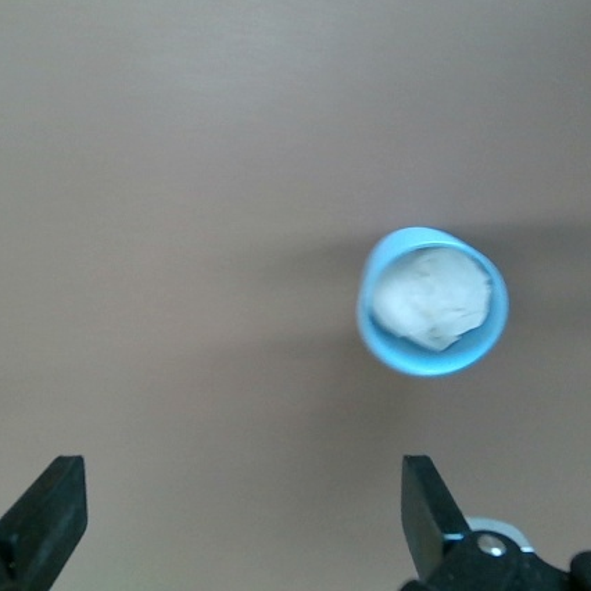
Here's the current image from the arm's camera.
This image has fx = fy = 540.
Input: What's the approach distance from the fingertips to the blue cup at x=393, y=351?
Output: 14.8 centimetres.
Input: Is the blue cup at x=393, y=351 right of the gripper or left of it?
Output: Right.
